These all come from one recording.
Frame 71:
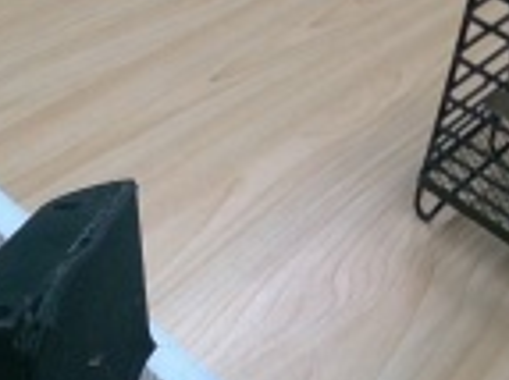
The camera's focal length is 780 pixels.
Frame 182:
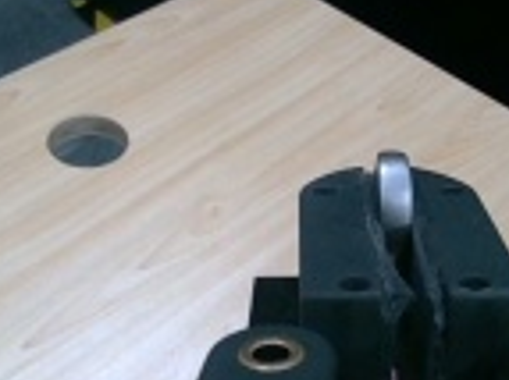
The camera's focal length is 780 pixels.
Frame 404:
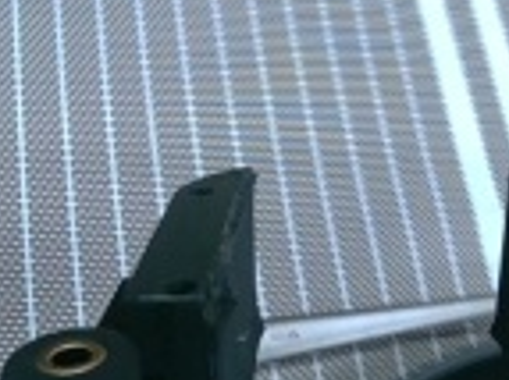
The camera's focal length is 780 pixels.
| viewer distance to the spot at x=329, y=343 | 227 mm |
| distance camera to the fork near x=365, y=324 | 231 mm |
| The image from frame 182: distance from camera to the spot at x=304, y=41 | 614 mm |
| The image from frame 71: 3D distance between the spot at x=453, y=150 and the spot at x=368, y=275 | 73 mm |
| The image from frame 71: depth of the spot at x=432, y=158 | 338 mm |
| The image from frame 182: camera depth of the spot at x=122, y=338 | 408 mm |
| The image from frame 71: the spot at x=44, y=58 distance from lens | 438 mm |
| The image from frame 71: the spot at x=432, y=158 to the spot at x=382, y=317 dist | 75 mm |
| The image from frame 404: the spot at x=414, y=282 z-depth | 242 mm |
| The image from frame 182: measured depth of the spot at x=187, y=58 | 583 mm |
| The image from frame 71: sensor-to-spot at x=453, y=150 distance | 355 mm |
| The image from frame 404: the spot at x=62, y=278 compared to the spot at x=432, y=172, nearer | the spot at x=62, y=278 |
